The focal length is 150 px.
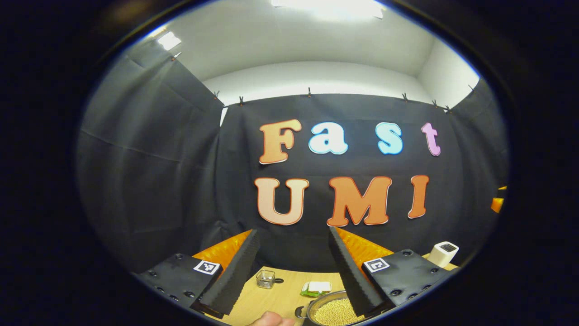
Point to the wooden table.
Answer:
(272, 299)

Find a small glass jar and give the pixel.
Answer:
[266, 278]

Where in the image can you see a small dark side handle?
[299,312]

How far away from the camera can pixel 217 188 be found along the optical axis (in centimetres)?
77.0

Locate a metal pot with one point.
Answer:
(335, 312)
